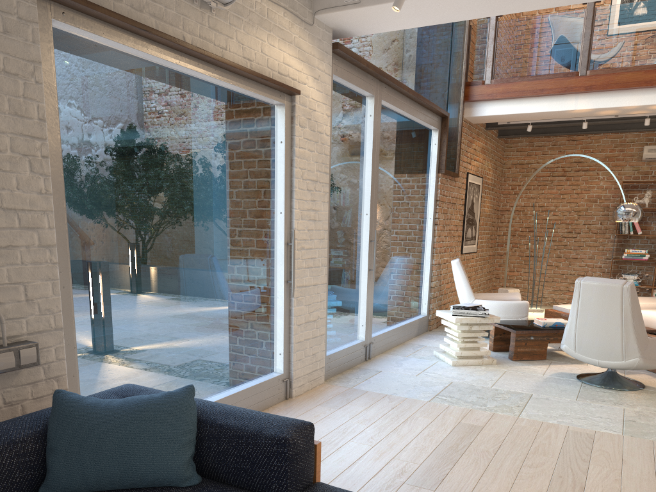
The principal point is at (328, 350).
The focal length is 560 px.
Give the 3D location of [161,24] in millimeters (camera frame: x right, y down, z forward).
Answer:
(-850, -1664, 2855)

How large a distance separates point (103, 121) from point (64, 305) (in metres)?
0.93

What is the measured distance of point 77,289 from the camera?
8.94ft

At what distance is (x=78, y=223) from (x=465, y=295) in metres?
5.25

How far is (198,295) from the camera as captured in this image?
3500mm

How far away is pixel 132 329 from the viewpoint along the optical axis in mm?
3066

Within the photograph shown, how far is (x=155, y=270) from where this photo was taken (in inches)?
124

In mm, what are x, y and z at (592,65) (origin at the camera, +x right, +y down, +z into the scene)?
(3239, -3486, 6845)

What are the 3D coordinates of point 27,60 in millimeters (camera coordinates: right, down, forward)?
(-1221, -1178, 2272)

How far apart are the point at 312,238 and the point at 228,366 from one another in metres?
1.30

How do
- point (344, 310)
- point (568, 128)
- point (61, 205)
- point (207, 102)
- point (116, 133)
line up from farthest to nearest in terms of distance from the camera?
point (568, 128), point (344, 310), point (207, 102), point (116, 133), point (61, 205)

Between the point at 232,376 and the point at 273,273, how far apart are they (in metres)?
0.86

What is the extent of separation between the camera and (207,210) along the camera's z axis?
3.48m

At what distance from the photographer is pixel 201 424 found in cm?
220

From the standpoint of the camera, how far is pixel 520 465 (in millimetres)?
3347

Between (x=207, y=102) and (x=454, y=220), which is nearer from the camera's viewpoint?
(x=207, y=102)

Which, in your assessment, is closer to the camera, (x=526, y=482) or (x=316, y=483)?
(x=316, y=483)

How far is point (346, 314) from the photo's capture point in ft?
17.8

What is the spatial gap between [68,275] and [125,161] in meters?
0.71

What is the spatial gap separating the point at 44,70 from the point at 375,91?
3522 millimetres

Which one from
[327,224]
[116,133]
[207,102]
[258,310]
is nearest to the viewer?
[116,133]

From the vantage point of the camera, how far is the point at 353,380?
507 centimetres
